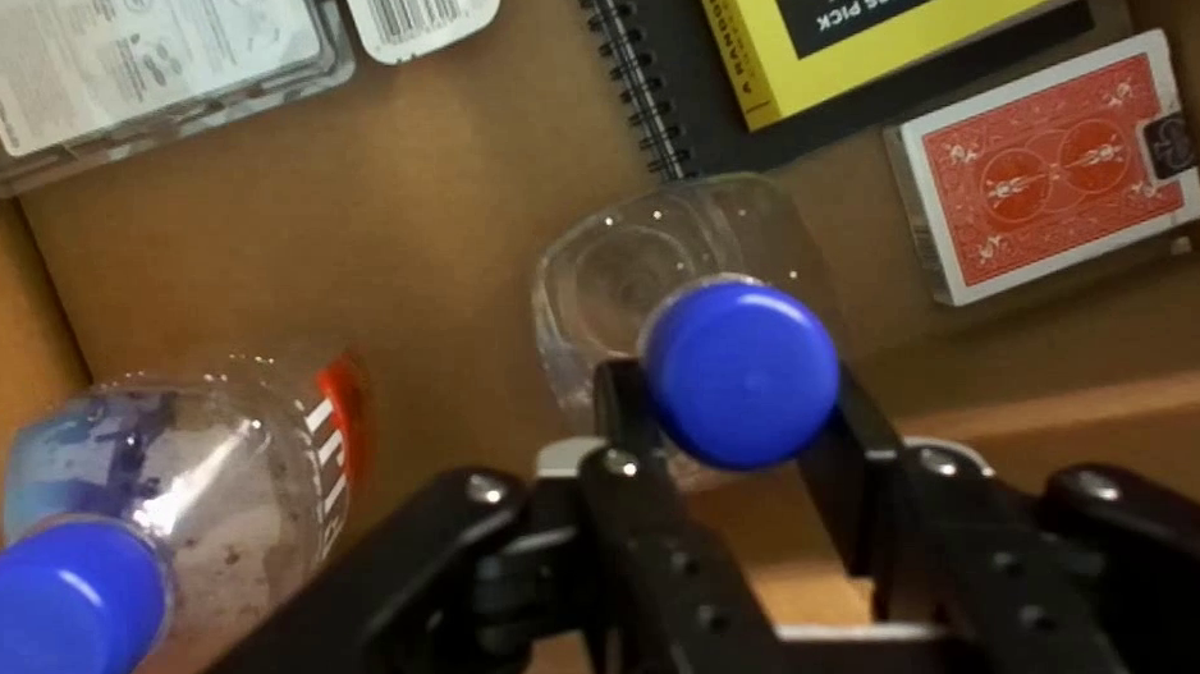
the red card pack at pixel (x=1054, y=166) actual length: 9.5 centimeters
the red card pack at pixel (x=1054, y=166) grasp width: 6.6 centimeters
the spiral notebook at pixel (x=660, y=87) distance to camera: 31.1 centimeters
